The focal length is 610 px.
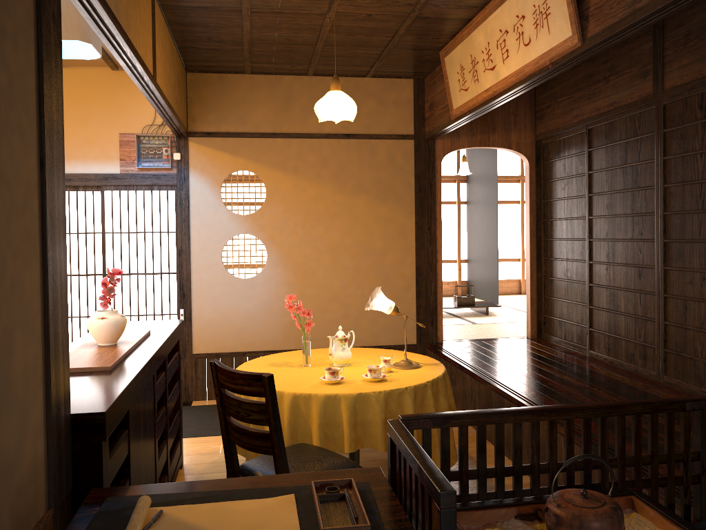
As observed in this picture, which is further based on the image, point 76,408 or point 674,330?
point 674,330

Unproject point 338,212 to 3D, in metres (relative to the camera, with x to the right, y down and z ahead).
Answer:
(-0.14, -0.33, 5.87)

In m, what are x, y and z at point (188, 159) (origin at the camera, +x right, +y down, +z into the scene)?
(-1.52, -0.81, 5.63)

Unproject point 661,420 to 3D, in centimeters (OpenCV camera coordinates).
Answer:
(176, 99, 348)

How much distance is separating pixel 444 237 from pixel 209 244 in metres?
9.76

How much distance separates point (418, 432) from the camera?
132 inches

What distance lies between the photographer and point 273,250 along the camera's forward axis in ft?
18.9

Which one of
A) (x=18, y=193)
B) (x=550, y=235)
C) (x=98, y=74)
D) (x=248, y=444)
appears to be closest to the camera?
(x=18, y=193)

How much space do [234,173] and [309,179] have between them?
11.1m

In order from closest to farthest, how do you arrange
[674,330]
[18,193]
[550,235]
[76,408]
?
1. [18,193]
2. [76,408]
3. [674,330]
4. [550,235]

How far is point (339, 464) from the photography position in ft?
9.24

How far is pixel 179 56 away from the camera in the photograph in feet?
16.8

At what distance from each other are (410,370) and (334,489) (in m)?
2.02

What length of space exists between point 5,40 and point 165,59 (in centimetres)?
290

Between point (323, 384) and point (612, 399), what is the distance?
6.29ft

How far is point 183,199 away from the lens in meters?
5.63

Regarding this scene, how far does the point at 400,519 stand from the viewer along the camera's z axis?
1596 mm

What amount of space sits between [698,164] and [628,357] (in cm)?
160

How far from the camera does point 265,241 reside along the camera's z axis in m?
5.76

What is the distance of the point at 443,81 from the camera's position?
5.38 m

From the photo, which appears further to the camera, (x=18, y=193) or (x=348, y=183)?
(x=348, y=183)

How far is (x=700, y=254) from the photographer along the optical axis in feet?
13.0

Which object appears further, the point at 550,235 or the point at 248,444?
the point at 550,235
